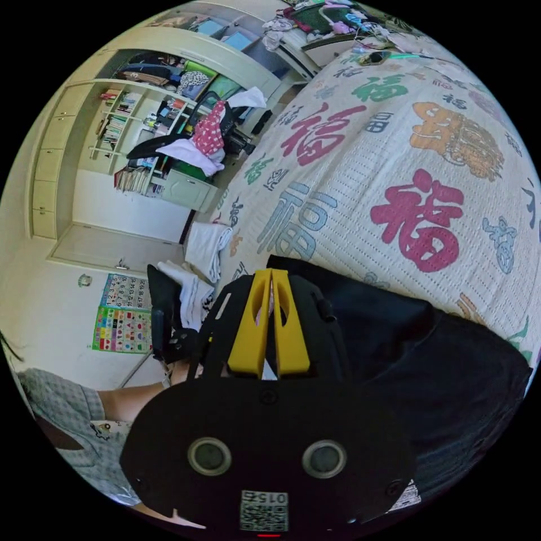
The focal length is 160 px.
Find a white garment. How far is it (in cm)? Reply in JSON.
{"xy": [205, 241], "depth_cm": 46.7}
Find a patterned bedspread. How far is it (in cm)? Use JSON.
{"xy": [318, 190], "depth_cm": 23.7}
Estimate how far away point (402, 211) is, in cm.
14.9
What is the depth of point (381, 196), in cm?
16.7
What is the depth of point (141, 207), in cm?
170.0
